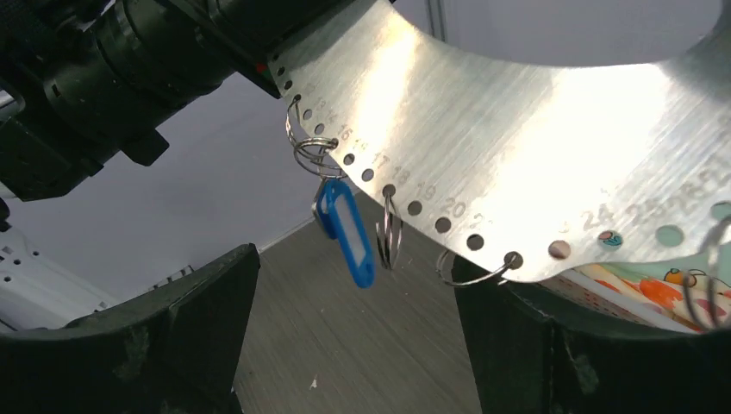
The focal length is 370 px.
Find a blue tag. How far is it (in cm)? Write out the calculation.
Location: (343, 213)
Opposite edges: (337, 238), (364, 228)
Apparent span = sqrt((364 - 337)**2 + (238 - 228)**2) = 29 px
Real span ~ 1.0 cm
Distance = focal length * real span / apparent span = 370 * 1.0 / 29 = 12.8 cm
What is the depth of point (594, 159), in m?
0.103
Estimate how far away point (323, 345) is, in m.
0.552
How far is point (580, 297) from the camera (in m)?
0.448
